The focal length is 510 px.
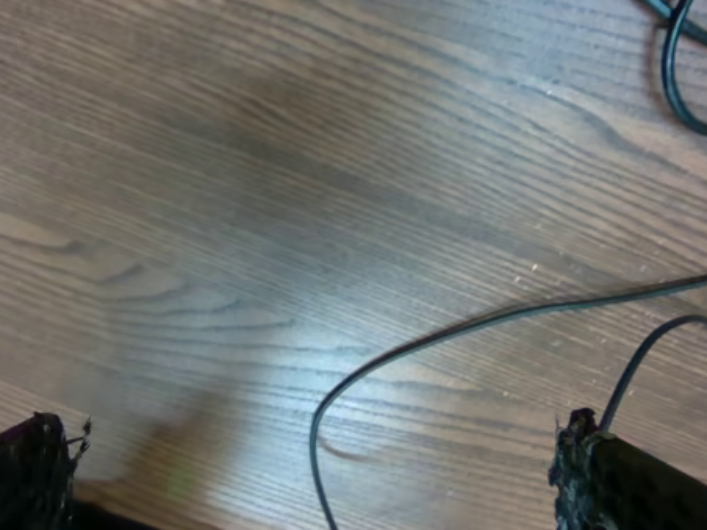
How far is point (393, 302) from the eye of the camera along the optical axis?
0.287 metres

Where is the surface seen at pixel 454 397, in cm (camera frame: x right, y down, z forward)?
(6.0, 8.0, 30.9)

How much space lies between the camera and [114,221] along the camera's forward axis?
277mm

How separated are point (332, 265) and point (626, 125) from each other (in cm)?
15.9

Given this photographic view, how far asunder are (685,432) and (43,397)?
15.91 inches

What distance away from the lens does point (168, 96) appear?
0.823 feet

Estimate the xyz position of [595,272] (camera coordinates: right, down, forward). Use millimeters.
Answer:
(126, 4, 275)

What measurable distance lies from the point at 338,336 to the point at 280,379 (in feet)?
0.156

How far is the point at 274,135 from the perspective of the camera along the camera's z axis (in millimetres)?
256

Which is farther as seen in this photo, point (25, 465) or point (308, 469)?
point (308, 469)

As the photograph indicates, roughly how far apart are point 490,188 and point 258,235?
12.4cm

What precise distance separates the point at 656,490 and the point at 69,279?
30.6 centimetres

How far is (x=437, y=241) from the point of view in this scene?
0.272 m

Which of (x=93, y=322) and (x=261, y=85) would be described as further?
(x=93, y=322)

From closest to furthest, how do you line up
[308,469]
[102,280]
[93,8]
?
[93,8], [102,280], [308,469]

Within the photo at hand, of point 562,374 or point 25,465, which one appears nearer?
point 25,465

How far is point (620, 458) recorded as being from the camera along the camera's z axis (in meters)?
0.082

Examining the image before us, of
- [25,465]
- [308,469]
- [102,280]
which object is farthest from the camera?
[308,469]

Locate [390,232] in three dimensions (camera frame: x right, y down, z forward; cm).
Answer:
(1.9, -1.7, 27.2)

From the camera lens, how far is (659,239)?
0.874 feet

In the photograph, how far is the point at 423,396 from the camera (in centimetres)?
31.0

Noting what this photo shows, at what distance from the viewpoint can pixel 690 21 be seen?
0.750ft

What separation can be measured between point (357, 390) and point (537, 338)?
10.8 cm
